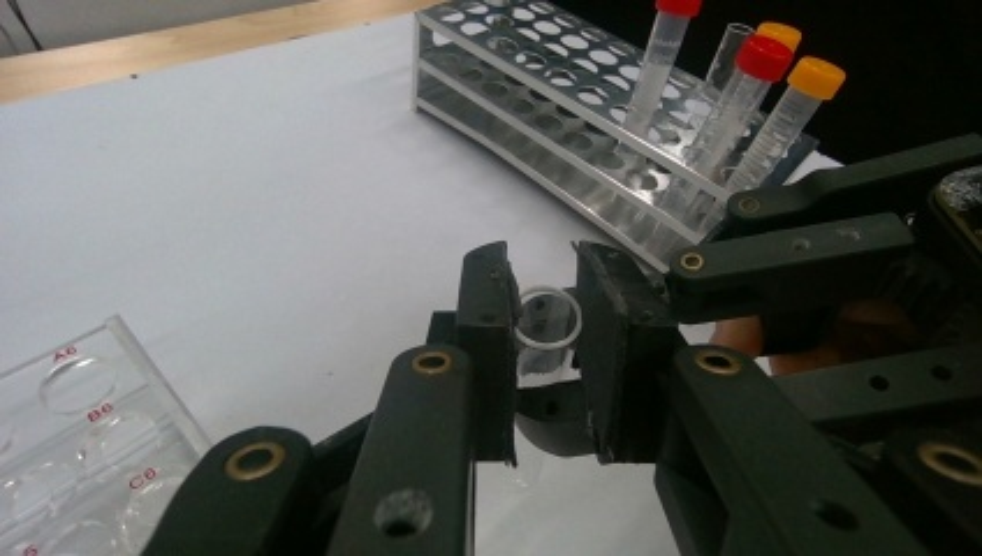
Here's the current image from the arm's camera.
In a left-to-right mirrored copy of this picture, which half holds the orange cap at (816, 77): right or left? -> Left.
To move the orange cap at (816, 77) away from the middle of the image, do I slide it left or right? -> Right.
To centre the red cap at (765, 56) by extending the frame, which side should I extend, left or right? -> Right.
